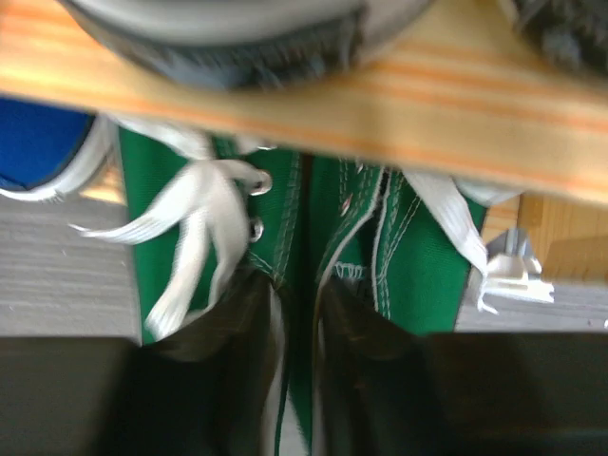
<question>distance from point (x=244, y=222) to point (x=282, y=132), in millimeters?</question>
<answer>61 mm</answer>
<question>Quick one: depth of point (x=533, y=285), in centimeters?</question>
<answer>17.8 cm</answer>
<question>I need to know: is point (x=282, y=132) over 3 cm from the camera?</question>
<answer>yes</answer>
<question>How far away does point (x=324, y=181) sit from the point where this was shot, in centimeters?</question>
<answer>12.3 cm</answer>
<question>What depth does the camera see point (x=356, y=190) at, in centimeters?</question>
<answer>11.8 cm</answer>
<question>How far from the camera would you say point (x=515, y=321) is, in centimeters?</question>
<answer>19.9 cm</answer>
